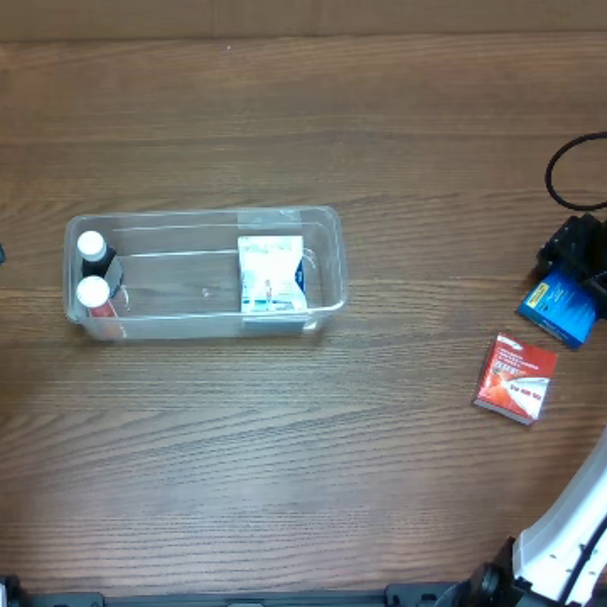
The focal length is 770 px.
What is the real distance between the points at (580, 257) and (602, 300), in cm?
5.5
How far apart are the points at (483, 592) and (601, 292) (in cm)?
36.6
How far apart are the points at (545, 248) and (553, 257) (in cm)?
1.3
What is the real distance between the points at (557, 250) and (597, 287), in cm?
5.9
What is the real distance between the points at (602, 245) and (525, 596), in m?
0.380
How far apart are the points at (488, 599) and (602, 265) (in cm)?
37.9
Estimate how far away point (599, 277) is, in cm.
85.0
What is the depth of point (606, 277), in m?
0.844
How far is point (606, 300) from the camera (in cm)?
85.8
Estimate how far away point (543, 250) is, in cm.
89.3
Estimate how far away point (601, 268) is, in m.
0.839
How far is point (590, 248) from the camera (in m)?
0.843
